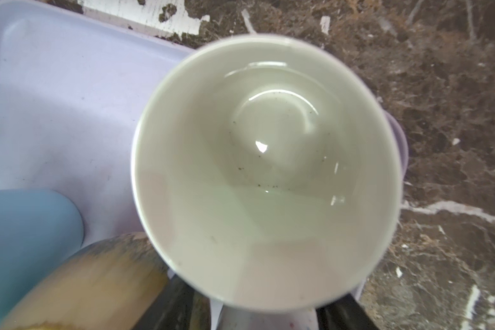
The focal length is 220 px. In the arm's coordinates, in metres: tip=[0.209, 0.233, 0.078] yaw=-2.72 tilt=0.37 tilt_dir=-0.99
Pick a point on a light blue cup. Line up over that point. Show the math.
Light blue cup: at (15, 232)
Where the gripper would land: (255, 211)
Offset right in the picture ≈ -0.139 m
Offset up in the picture ≈ 0.003 m
Picture right, in the arm's axes = (cos(yaw), sin(yaw)) = (cos(-2.72), sin(-2.72)) = (-0.912, -0.409)
Picture up, in the arm's axes = (-sin(yaw), cos(yaw)) = (0.409, -0.912)
Move = offset right × picture right + offset up × picture up = -0.139 × (-0.912, -0.409) + 0.003 × (0.409, -0.912) = (0.128, 0.054) m
Goal = tip + move = (0.209, 0.233) + (0.128, 0.054) = (0.337, 0.287) m
Distance to move = √(0.128² + 0.054²) = 0.139 m
Lined up before moving (within 0.02 m)? 0.139 ≥ 0.02, so no
